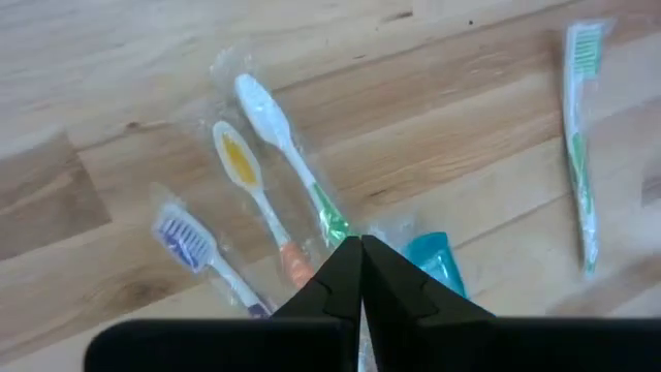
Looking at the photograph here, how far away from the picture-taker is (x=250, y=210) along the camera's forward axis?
163mm

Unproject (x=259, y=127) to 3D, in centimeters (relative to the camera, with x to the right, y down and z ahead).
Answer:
(-3.4, -2.8, 15.5)

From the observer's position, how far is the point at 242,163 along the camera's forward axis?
0.512 feet

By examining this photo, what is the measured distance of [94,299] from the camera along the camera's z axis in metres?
0.149

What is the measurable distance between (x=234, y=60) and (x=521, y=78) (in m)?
0.163

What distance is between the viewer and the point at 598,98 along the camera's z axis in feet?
0.727

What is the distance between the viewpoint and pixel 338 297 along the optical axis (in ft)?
0.214

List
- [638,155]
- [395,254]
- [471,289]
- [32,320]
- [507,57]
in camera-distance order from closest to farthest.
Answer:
[395,254] → [32,320] → [507,57] → [471,289] → [638,155]

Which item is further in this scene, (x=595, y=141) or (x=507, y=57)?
(x=595, y=141)

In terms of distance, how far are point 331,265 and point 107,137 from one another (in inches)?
4.47

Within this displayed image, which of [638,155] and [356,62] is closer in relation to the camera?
[356,62]

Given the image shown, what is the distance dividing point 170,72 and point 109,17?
2.8 cm

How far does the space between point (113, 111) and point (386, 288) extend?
0.425 ft

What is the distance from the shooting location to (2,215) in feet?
0.428

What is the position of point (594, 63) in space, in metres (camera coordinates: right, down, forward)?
(0.158, -0.076, 0.200)

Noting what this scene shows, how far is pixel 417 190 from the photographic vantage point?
19.2 centimetres

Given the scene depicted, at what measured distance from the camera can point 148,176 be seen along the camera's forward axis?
144mm
